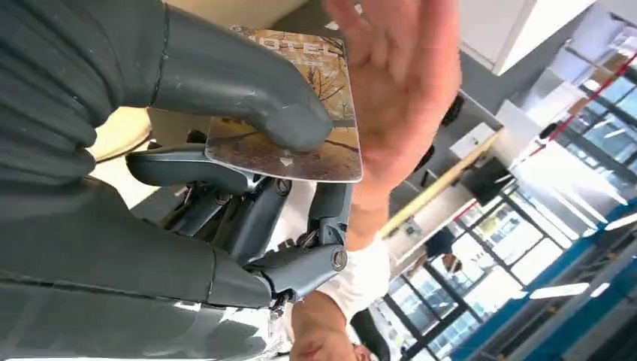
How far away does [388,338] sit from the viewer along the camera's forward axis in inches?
70.45

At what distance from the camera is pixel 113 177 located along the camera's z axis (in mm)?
553

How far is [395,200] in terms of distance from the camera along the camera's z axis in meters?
2.91
